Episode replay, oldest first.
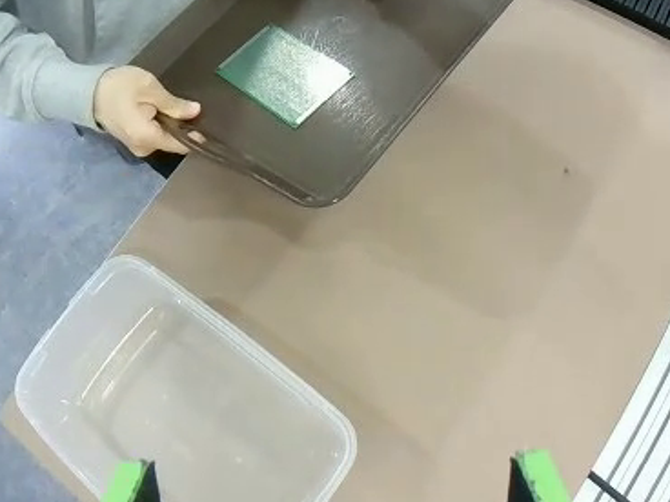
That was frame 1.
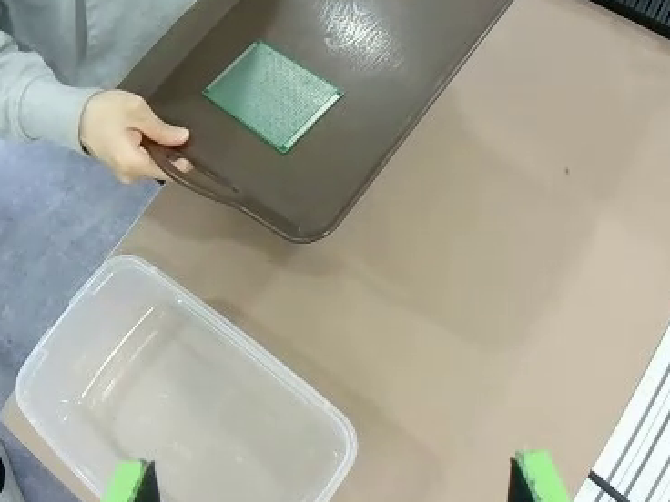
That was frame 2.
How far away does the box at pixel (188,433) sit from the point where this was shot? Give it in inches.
27.0
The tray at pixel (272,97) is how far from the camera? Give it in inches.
23.9
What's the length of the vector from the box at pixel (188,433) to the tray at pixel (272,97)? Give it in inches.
14.5
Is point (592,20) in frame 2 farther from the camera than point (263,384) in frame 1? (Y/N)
Y
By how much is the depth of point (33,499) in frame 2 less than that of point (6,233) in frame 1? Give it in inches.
11.9
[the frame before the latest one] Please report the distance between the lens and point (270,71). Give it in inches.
25.2
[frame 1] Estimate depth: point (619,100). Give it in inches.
29.9
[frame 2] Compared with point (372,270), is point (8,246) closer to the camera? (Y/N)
N
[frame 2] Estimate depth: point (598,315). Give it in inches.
26.5
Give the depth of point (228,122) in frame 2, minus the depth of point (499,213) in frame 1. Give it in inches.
-4.8
